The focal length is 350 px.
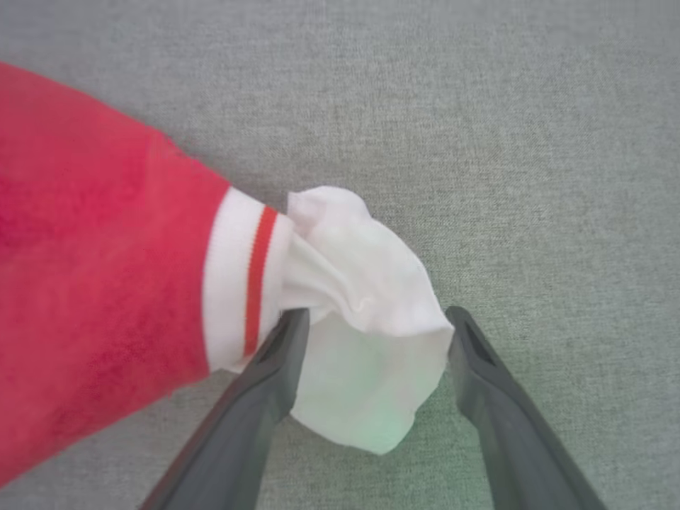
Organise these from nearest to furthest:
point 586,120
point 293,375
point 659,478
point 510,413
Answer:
point 510,413 < point 293,375 < point 659,478 < point 586,120

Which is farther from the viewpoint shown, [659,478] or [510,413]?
[659,478]

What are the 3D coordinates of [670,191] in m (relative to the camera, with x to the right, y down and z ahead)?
(0.149, -0.029, 0.143)

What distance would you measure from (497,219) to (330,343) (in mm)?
86

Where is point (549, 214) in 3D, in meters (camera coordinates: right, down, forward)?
(0.088, -0.017, 0.140)

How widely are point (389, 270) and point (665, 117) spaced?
0.167m

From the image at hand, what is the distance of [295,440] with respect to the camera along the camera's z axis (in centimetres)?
12.8

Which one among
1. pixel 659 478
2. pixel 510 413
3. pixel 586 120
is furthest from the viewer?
pixel 586 120

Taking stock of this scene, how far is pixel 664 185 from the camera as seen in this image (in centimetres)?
14.3

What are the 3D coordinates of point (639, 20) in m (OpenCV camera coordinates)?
(0.162, -0.128, 0.170)

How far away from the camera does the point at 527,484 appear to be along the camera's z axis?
2.26 inches

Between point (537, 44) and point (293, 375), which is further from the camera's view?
point (537, 44)

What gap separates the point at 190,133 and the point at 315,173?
0.186ft

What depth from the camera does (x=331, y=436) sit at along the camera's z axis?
110mm

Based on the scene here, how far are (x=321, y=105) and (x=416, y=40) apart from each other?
59 millimetres

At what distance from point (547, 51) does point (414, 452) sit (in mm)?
192

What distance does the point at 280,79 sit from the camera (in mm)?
161

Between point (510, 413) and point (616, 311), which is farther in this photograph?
point (616, 311)

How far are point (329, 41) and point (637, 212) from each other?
0.523 feet

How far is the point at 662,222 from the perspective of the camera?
13.9 centimetres

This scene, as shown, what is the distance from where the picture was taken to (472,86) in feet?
0.516

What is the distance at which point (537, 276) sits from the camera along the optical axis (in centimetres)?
13.4

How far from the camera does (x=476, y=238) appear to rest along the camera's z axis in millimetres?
139
